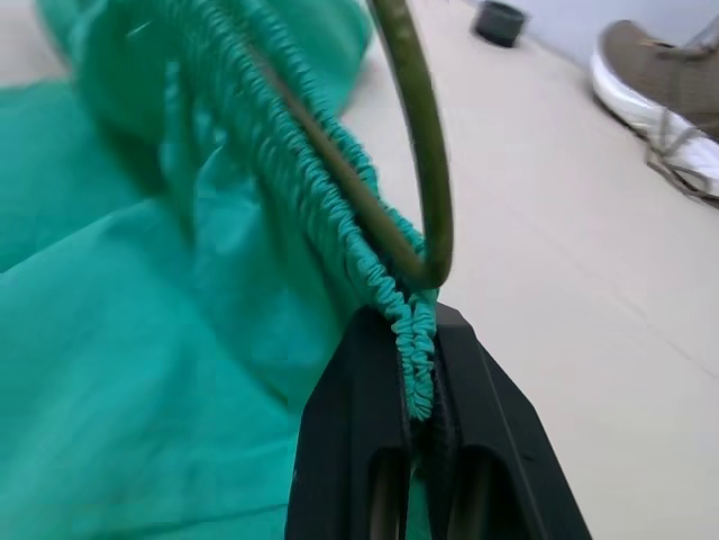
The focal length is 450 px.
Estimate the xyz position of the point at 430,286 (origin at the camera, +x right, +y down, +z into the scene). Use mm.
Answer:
(12, 3, 73)

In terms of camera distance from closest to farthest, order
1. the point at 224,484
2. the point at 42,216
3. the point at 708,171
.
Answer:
the point at 224,484 → the point at 42,216 → the point at 708,171

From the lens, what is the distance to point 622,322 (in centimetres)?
25.5

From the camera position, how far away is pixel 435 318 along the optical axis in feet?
0.243

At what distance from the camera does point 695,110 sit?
425 mm

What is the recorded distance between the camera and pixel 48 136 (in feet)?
0.603

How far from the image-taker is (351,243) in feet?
0.250

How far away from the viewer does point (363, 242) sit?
76 millimetres

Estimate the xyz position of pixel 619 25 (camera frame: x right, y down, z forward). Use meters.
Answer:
(0.304, -0.283, 0.502)

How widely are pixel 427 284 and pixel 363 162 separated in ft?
0.084

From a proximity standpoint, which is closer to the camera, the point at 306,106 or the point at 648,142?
the point at 306,106

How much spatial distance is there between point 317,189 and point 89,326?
0.342 feet

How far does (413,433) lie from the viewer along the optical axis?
67 millimetres

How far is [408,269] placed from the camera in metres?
0.073

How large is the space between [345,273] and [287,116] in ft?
0.107

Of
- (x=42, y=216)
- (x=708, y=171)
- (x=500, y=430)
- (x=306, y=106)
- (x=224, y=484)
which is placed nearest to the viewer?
(x=500, y=430)

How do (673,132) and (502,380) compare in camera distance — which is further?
(673,132)

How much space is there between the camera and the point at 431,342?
0.070m

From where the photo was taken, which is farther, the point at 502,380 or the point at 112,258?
the point at 112,258

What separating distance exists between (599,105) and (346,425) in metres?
0.557

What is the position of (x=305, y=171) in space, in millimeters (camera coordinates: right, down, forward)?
(-10, -18, 82)

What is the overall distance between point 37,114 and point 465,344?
0.212 meters

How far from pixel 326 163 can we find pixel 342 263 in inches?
0.74
